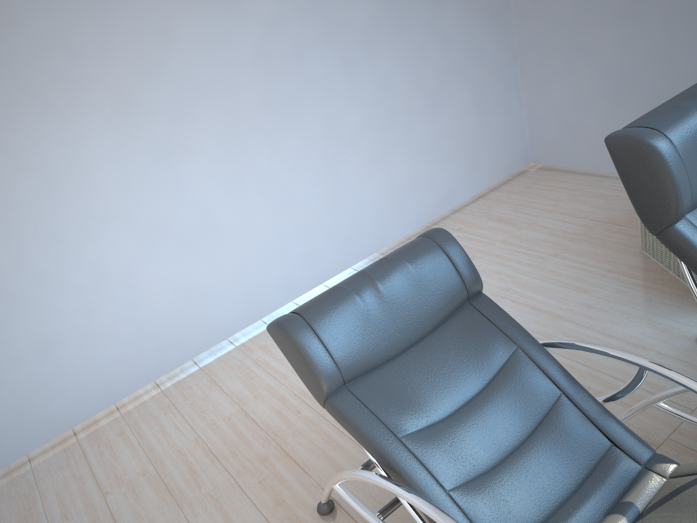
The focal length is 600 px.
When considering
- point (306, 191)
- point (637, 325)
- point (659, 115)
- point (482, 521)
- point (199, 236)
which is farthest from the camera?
point (306, 191)

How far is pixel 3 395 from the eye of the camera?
10.1 ft

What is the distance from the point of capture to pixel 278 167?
368 centimetres

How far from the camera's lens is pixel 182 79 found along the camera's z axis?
3227 millimetres

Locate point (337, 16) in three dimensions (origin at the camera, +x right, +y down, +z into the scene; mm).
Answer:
(-68, -1491, 3669)

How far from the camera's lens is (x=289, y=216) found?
3802 mm

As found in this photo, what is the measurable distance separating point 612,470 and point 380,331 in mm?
802

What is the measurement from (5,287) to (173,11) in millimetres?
1626

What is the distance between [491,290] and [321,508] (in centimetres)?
169

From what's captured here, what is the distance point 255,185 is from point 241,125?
360mm

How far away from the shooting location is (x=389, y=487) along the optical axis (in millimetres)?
1637

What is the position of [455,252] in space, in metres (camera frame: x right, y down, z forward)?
(0.38, -0.03, 2.13)

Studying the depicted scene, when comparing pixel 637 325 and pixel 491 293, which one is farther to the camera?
pixel 491 293

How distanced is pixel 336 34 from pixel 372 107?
519 millimetres

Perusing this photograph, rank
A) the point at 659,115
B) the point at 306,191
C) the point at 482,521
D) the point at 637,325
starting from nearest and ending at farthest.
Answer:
the point at 482,521, the point at 659,115, the point at 637,325, the point at 306,191

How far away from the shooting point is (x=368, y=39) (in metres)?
3.83

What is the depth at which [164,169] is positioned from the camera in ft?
10.8

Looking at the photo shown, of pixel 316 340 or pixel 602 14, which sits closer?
pixel 316 340

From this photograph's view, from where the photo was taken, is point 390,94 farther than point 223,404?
Yes

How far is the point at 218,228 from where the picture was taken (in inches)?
140

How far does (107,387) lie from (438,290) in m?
2.19

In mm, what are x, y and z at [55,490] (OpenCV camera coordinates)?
(-1437, 1123, 2960)

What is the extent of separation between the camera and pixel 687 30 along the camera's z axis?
11.7 ft
